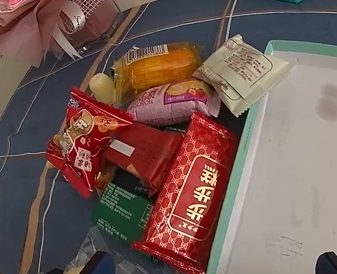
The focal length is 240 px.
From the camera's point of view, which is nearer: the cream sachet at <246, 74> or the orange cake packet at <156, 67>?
the cream sachet

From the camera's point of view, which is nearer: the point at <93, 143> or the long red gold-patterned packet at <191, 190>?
the long red gold-patterned packet at <191, 190>

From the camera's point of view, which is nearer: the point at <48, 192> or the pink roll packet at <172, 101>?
the pink roll packet at <172, 101>

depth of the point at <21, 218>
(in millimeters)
297 mm

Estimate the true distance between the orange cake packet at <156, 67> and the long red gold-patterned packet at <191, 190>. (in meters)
0.139 m

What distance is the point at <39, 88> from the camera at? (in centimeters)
51.4 cm

